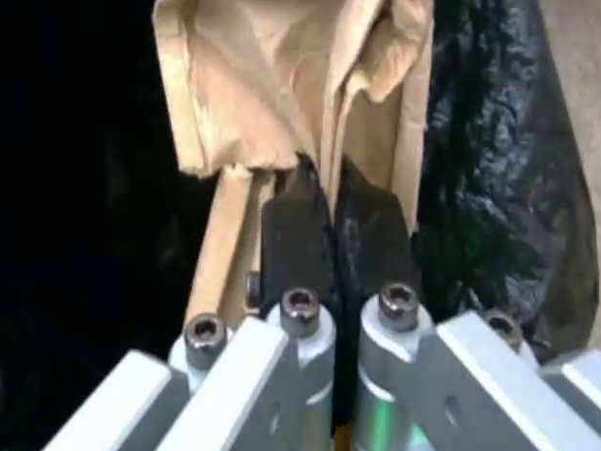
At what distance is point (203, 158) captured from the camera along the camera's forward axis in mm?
140

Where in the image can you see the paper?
(294, 30)

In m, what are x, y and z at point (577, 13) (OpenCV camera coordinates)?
(0.392, -0.227, 0.675)

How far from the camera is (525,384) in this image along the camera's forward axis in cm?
7.6

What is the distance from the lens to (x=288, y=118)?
13.6cm

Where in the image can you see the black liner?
(506,129)

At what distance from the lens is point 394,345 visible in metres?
0.094

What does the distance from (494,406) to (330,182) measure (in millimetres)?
65

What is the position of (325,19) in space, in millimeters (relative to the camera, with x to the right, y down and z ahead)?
(7, -43, 129)

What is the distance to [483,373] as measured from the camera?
7.8 centimetres

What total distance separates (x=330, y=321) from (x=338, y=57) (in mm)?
57

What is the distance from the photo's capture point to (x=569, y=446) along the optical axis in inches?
2.61

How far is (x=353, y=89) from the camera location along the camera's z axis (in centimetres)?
12.8

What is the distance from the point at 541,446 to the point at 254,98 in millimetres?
100

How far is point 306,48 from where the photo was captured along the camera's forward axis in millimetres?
132
